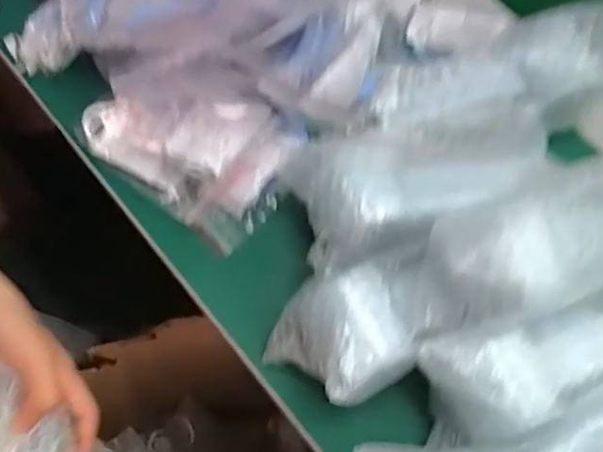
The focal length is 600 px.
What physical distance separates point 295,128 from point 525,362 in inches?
8.33

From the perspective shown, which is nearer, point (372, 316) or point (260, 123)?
point (372, 316)

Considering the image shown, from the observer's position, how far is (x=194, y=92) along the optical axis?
0.416m

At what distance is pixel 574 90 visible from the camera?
0.422m

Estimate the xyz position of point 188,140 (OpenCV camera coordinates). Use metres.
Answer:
(-0.077, -0.056, 0.402)

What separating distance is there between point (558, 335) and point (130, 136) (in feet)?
1.002

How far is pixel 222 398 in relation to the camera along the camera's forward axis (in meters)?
0.980

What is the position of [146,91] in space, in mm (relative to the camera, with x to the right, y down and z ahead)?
(-110, -93, 422)

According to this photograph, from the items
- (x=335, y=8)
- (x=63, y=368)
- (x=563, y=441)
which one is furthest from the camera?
(x=335, y=8)

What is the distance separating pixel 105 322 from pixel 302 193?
519 mm

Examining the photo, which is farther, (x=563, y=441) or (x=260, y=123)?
(x=260, y=123)

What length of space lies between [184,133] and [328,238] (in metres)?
0.123

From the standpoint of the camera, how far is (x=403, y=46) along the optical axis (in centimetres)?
47.9

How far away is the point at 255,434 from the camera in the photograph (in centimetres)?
103.5

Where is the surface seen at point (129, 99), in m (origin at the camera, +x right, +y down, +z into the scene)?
(-0.124, -0.089, 0.427)

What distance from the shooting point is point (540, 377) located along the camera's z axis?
13.71 inches

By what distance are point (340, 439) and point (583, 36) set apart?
298mm

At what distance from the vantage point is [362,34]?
40.9cm

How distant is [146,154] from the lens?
425mm

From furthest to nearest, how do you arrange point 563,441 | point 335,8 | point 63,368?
point 335,8 → point 63,368 → point 563,441

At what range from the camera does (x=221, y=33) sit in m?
0.419

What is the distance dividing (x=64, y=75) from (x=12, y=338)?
8.46 inches
